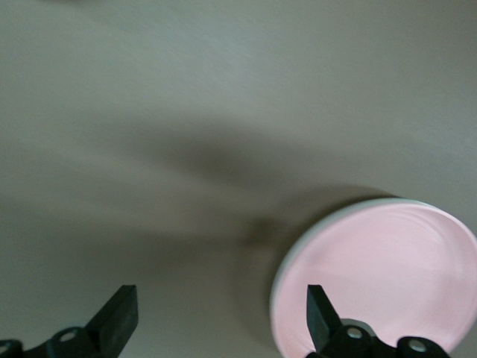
how far forward along the gripper's pointing direction is the pink plate at <387, 283> relative to the finger tips
Use a full sentence.
Answer:
Counting only the direction the gripper points, the pink plate at <387, 283> is ahead of the jaw tips by 4.0 inches.
I need to center on the pink plate at <387, 283>. Shift left or right? Use a full sentence.
Answer:
With respect to the fingers, the pink plate at <387, 283> is located on the right.
